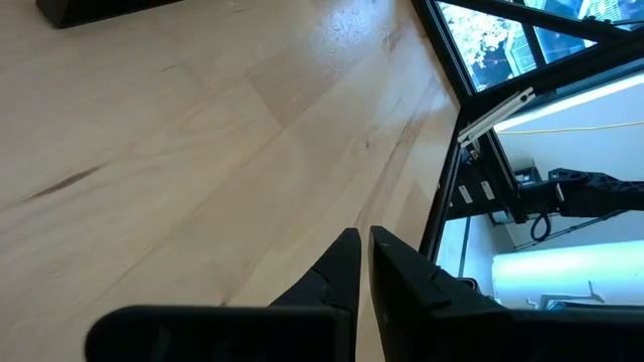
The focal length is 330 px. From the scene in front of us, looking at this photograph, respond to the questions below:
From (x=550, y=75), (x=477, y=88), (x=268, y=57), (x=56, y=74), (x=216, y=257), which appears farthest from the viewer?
(x=477, y=88)

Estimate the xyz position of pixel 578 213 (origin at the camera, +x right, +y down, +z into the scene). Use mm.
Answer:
(479, 55, 611)

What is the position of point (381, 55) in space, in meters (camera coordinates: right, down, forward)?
(0.069, -0.156, 0.393)

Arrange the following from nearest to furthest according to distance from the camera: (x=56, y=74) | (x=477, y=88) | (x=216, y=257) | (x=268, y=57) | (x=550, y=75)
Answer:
(x=56, y=74), (x=216, y=257), (x=268, y=57), (x=550, y=75), (x=477, y=88)

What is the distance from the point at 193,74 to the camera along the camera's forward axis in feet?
0.615

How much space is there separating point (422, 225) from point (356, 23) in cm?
23.8

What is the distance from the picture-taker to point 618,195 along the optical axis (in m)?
0.558

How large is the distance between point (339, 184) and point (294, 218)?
0.203ft

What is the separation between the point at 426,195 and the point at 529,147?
3.062 meters

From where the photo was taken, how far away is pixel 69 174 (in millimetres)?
132

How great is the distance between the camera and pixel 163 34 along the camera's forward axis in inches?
7.03

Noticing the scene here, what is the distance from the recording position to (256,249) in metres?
0.191

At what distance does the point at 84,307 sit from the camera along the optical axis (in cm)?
12.5

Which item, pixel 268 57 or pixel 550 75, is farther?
pixel 550 75

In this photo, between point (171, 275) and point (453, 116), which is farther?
point (453, 116)

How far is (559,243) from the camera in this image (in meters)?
3.231

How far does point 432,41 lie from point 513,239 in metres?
3.734

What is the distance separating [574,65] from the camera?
0.502 metres

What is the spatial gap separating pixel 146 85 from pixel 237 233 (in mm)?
91

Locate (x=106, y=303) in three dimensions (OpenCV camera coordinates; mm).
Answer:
(-89, 48, 131)

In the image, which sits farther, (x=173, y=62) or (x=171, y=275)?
(x=173, y=62)

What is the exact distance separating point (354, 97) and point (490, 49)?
39.0 cm

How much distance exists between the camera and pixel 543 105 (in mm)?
2923
